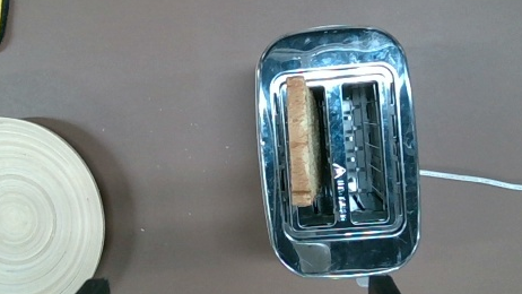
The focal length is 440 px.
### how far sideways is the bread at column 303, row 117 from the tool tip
Seen from the wrist camera, the bread at column 303, row 117 is offset from the fingertips by 44 mm right.

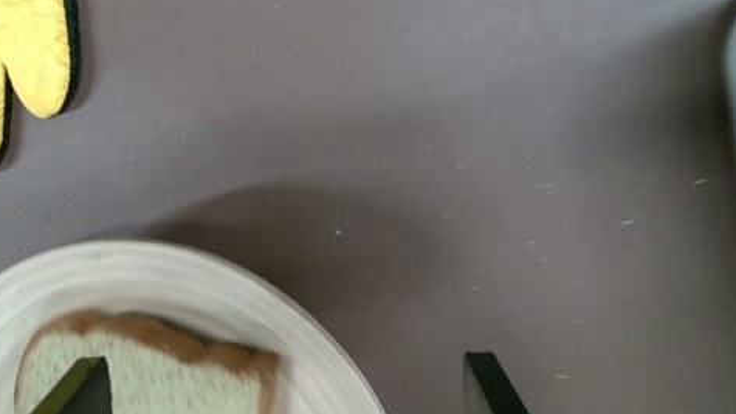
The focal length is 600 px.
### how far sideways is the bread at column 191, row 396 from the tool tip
Seen from the wrist camera, the bread at column 191, row 396 is offset from the fingertips by 60 mm left.

